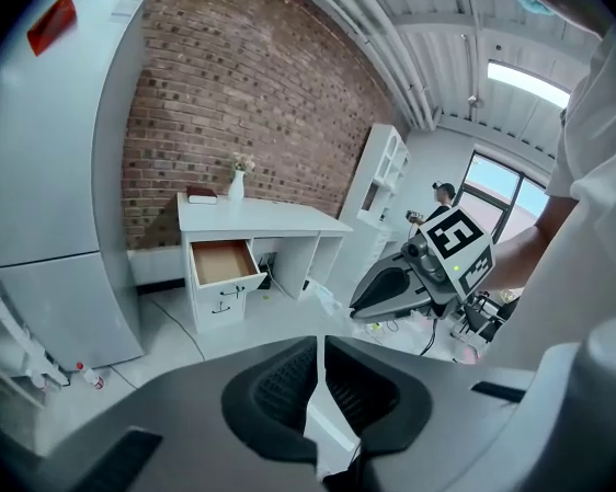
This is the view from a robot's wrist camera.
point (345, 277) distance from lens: 2.39 m
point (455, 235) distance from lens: 0.15 m
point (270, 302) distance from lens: 1.51 m
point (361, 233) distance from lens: 2.21 m
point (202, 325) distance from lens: 0.98 m
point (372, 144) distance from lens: 1.96 m
